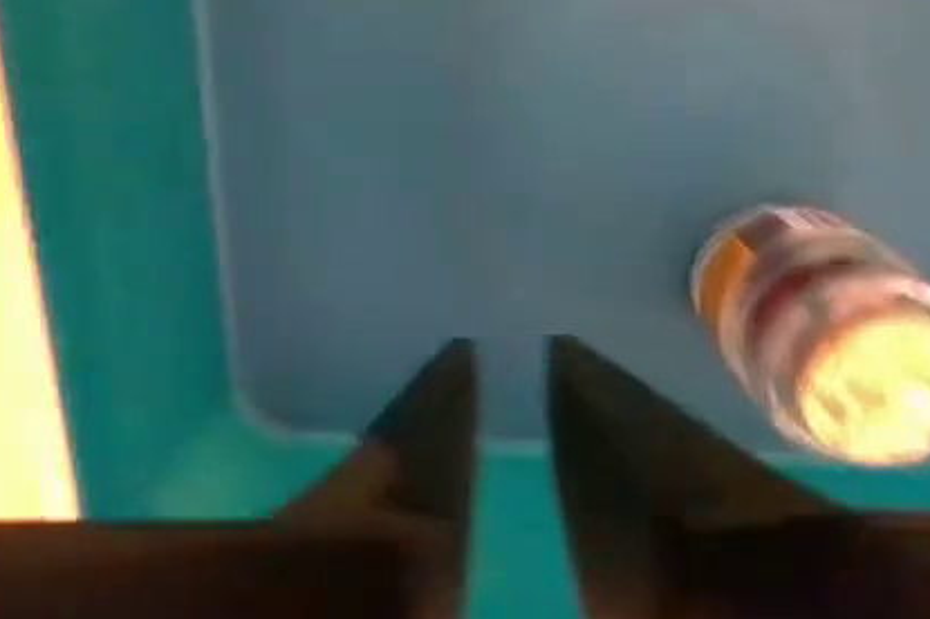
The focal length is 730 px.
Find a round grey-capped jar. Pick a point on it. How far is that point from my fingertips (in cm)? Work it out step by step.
Where the fingertips would meet: pixel (510, 365), depth ≈ 10.9 cm
Round grey-capped jar: pixel (832, 328), depth ≈ 13.4 cm
Forward = object depth - fingertip depth = 13.4 - 10.9 = 2.5 cm
Right of the fingertips ≈ 6.2 cm
Down from the fingertips ≈ -0.2 cm
Straight-line distance = √(forward² + right² + down²) = √(2.5² + 6.2² + (-0.2)²) = 6.7 cm
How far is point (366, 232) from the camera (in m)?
0.195
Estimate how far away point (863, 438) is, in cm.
13.3
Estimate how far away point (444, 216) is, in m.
0.192
